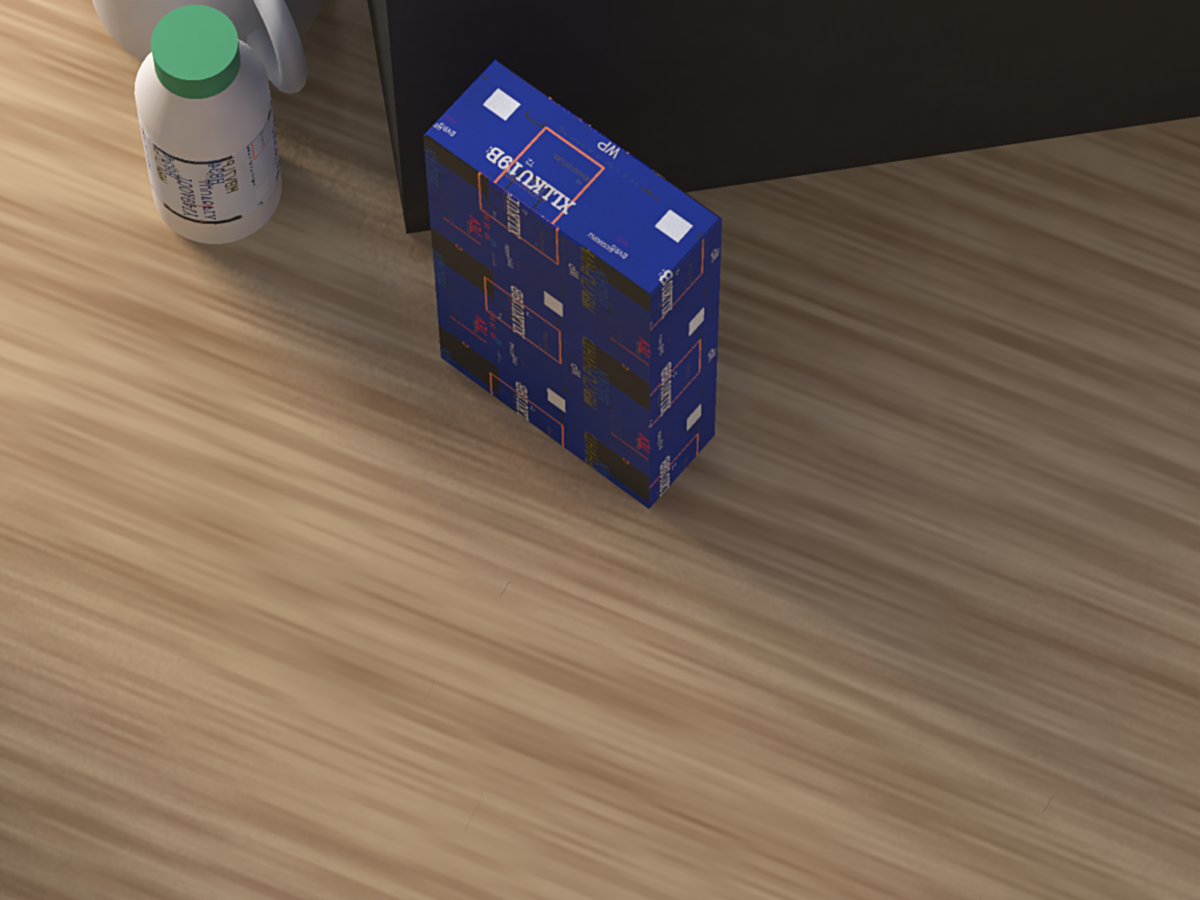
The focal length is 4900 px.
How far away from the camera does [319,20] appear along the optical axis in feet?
5.92

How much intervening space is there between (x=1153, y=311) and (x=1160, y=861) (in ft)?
0.69

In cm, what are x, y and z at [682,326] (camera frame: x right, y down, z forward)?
(2.7, -4.1, 161.8)

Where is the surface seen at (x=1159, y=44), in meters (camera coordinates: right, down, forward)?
(0.198, -0.143, 1.731)

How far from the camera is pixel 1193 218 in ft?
5.79

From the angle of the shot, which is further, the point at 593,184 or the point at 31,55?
the point at 31,55

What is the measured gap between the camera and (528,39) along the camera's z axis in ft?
5.43

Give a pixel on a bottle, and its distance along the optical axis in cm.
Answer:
(207, 128), 169.5 cm

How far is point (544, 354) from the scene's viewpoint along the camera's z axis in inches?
65.80

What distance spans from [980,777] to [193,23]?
37.4cm

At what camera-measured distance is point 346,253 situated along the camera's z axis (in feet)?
5.78

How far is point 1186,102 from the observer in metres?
1.77

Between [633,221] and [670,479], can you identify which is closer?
[633,221]

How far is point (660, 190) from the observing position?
158.7 cm

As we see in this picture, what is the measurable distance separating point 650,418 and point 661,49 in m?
0.13

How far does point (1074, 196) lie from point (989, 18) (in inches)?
4.00

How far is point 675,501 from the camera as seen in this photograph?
171.8cm
